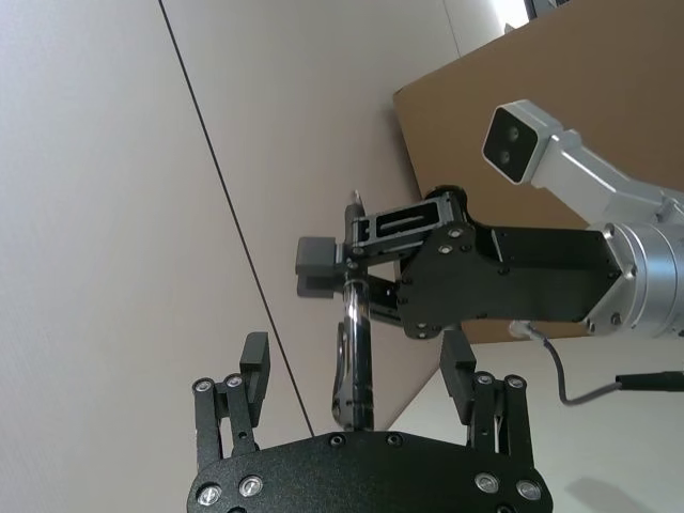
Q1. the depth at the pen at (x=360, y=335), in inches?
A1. The camera is 6.5 in from the pen at (x=360, y=335).

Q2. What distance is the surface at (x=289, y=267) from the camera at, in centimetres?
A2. Around 54.7 cm.

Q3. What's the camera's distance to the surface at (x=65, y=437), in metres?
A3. I'd estimate 0.329 m.

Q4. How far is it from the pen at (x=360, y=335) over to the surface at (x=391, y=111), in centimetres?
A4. About 70.8 cm.

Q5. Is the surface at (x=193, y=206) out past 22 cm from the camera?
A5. yep

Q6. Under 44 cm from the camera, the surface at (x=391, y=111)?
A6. nope

